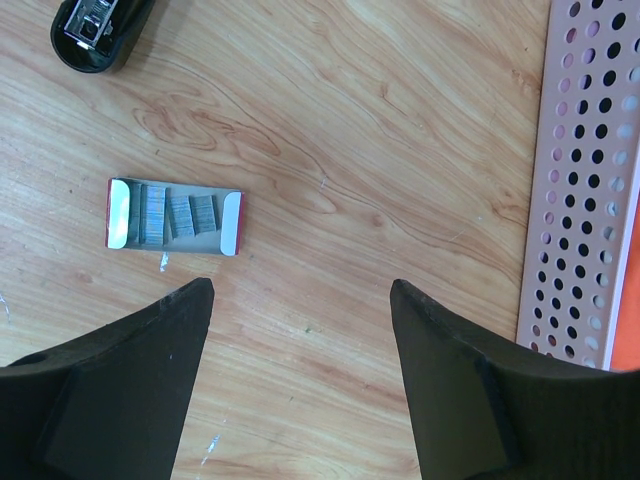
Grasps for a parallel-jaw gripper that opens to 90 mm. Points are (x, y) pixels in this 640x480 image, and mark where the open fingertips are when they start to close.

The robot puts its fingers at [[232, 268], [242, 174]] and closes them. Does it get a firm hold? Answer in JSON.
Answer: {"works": true}

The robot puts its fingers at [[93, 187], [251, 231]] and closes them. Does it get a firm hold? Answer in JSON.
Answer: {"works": true}

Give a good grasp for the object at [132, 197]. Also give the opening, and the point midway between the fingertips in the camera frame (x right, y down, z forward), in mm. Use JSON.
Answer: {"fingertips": [[93, 218], [254, 222]], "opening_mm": 89, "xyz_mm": [-81, -10, 226]}

